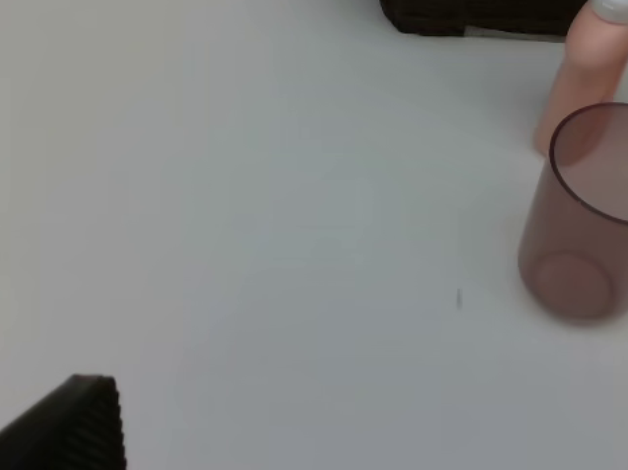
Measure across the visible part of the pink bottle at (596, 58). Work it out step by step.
Actual size ≈ 3.3 cm
Edges: (564, 44), (623, 70)
Apparent size = √((623 - 564)² + (70 - 44)²) = 64 px
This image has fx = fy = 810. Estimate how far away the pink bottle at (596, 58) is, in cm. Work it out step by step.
Depth = focal length × actual size / apparent size = 810 × 3.3 / 64 = 41.8 cm
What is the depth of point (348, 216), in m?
0.443
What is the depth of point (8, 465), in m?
0.093
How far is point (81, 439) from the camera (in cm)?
10.6
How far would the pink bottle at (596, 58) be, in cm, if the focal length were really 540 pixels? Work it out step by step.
Depth = focal length × actual size / apparent size = 540 × 3.3 / 64 = 27.8 cm
